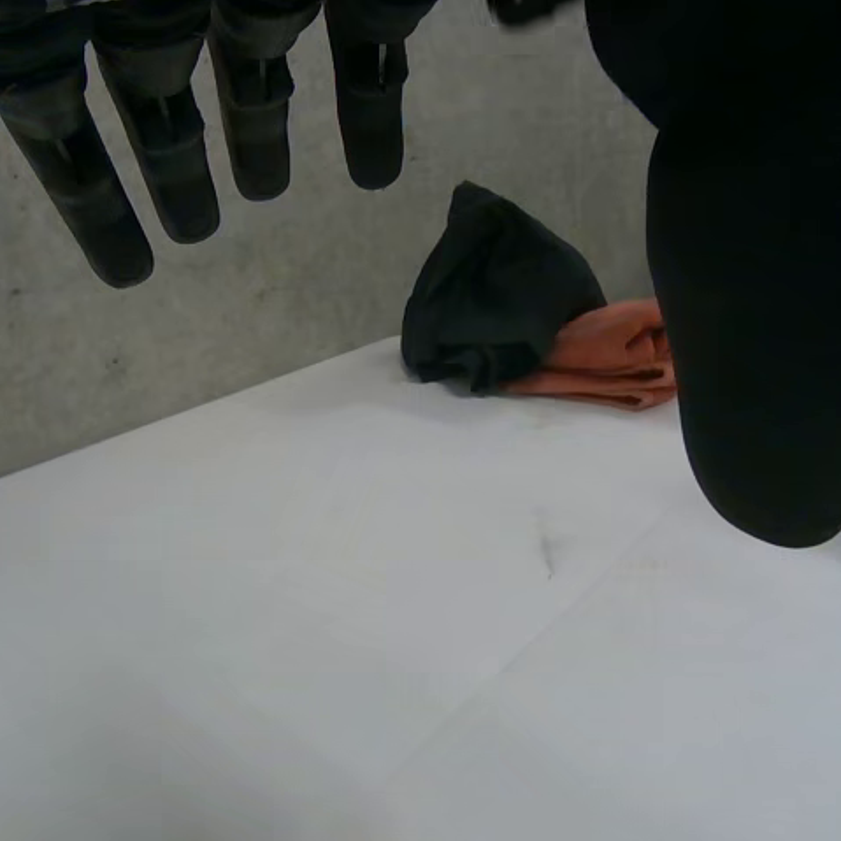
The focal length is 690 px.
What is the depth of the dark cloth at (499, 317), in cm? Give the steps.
True size ≈ 19.0 cm
Opposite edges: (470, 387), (539, 223)
Size in the image = √((539 − 470)² + (387 − 223)²) = 178 px
Distance from the camera = focal length × true size / size in the image = 690 × 19.0 / 178 = 73.7 cm
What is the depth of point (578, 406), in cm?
65.3
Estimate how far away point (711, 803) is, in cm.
25.2
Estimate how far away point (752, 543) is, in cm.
41.1
